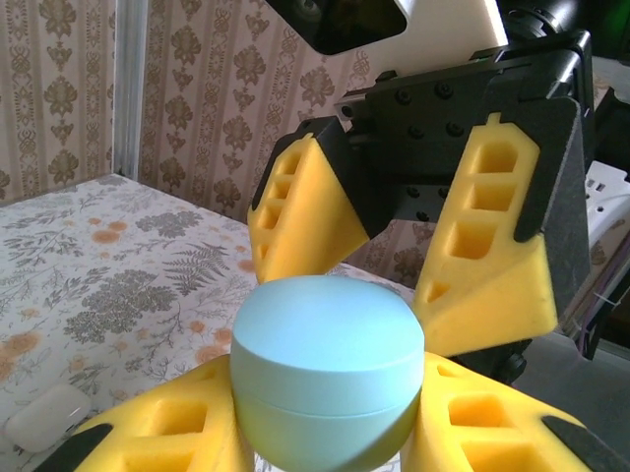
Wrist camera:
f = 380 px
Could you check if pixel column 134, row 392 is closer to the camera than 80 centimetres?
Yes.
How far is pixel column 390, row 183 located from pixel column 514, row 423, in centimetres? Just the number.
12.8
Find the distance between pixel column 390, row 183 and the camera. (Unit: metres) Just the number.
0.176
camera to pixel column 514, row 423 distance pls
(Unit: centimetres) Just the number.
6.1
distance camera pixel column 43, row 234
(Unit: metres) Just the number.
0.586
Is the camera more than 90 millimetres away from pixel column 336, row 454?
No.
